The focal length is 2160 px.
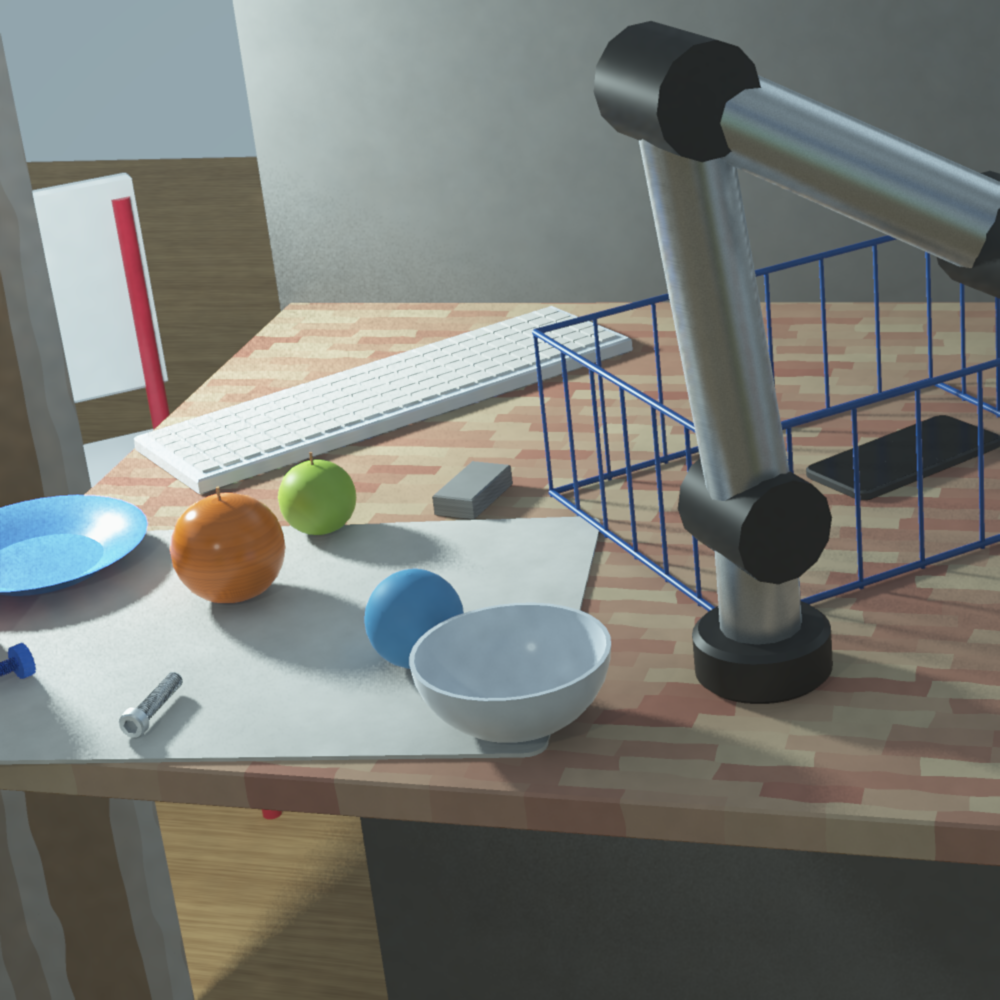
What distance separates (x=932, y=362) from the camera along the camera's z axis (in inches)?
71.06

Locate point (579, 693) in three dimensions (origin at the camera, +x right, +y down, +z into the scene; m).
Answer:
(0.048, 0.117, 1.314)

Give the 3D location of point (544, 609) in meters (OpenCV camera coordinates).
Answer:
(0.029, 0.071, 1.405)

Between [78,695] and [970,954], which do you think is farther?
[970,954]

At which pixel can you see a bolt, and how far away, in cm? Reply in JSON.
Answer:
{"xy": [149, 706], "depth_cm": 141.4}

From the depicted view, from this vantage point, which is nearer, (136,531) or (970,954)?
(136,531)

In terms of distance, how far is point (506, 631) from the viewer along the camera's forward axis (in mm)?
1413

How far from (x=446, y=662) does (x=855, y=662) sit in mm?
265

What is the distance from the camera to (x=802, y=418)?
1421 mm

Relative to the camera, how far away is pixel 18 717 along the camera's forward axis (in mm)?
1446

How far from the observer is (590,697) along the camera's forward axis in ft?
4.356

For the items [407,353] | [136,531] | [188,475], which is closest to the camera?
[136,531]

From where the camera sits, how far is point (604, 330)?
197.0 cm

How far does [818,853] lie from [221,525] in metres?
0.992

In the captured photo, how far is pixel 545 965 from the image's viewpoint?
245.7 centimetres

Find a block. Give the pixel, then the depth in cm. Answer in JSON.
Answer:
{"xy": [472, 490], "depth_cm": 167.1}

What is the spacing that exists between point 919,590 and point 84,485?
3.792ft

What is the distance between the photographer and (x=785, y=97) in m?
1.212

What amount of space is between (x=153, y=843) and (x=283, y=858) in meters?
0.451
